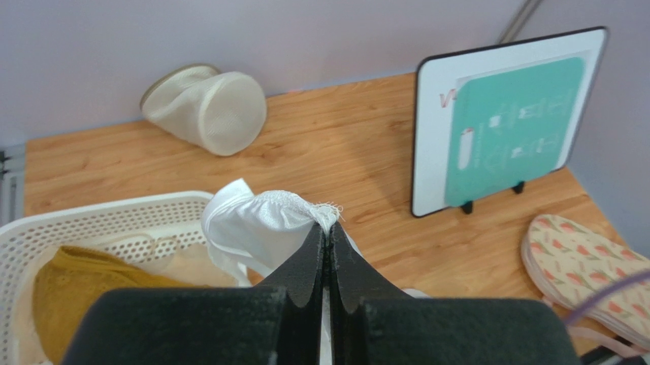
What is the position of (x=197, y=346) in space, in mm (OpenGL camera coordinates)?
(-12, -15, -30)

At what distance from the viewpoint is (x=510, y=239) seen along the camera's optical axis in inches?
26.19

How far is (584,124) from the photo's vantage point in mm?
741

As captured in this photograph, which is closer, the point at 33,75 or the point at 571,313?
the point at 33,75

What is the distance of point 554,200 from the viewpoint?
0.727 metres

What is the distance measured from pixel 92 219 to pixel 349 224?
1.406ft

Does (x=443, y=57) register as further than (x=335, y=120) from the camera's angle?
No

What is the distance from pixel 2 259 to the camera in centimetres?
47.1

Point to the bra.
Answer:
[256, 221]

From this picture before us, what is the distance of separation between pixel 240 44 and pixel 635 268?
34.52 inches

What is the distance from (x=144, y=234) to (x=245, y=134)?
0.258 m

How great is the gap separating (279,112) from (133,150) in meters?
0.305

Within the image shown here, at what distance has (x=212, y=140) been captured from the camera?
599 mm

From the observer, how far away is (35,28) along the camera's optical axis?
48.0 centimetres

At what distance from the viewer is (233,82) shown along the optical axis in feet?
1.912

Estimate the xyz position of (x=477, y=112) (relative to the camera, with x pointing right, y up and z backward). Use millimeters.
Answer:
(256, 128, -570)

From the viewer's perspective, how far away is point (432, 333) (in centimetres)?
3.1

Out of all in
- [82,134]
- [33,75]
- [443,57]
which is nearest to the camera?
[443,57]
